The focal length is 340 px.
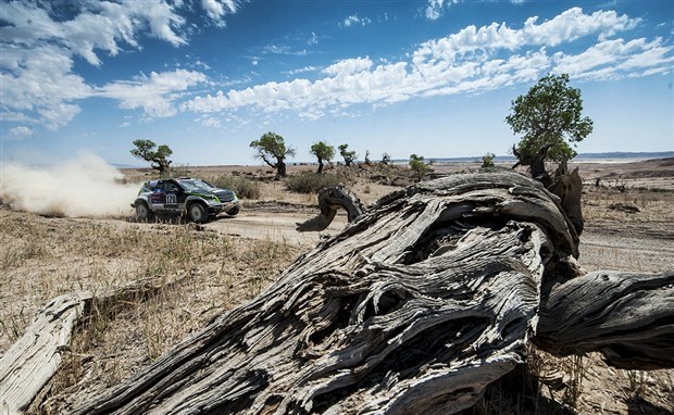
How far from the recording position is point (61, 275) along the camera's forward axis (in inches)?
265

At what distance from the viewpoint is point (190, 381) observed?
107 inches

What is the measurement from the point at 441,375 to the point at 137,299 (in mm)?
4595

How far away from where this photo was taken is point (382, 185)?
3297cm

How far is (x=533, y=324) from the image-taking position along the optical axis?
264cm

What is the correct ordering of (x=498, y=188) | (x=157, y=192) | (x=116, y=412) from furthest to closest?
(x=157, y=192) → (x=498, y=188) → (x=116, y=412)

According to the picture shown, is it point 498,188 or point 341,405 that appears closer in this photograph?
point 341,405

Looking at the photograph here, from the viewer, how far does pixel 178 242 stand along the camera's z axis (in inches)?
337

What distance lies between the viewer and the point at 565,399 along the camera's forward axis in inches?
129

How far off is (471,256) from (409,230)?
0.66 m

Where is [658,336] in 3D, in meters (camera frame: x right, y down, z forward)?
(2.63, 1.05, 2.79)

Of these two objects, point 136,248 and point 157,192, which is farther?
point 157,192

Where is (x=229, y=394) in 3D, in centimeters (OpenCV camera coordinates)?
(-77, 136, 247)

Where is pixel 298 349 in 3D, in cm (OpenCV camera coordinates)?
(-30, 108, 261)

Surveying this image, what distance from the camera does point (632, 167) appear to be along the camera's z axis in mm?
70312

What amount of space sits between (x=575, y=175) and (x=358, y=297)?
352 cm

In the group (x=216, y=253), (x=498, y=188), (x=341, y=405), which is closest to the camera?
(x=341, y=405)

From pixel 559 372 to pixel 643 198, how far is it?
801 inches

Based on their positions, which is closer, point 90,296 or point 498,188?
point 498,188

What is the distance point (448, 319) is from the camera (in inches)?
103

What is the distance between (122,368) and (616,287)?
509 cm

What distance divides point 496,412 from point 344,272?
1.89 m

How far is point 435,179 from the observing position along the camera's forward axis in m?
4.24
